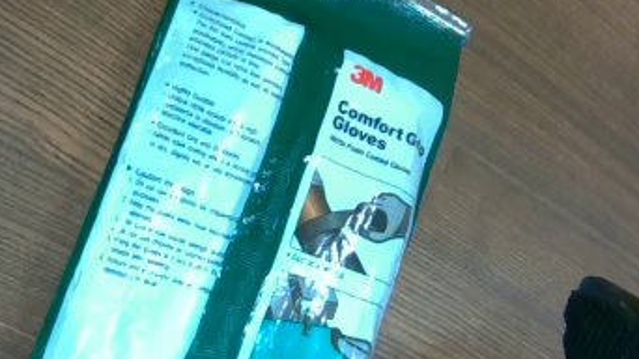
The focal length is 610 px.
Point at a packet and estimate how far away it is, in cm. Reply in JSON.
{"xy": [212, 324], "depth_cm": 22.1}
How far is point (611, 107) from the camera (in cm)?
33.1
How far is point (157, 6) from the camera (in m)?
0.241
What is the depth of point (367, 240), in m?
0.245
